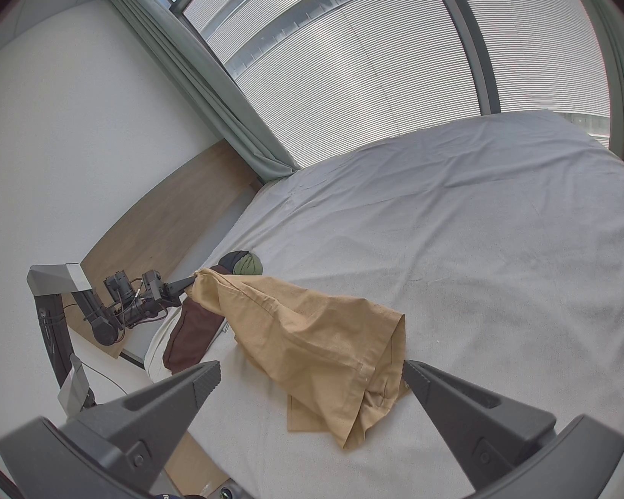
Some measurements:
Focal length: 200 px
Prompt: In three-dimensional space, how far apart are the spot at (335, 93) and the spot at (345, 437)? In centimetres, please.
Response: 142.7

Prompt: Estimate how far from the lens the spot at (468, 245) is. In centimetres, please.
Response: 32.5

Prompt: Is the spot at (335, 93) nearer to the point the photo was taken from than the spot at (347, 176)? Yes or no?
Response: no

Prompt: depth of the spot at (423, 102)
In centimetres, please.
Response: 88.4

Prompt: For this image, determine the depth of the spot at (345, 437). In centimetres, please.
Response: 18.8

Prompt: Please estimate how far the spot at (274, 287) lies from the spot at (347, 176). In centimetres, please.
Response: 66.0

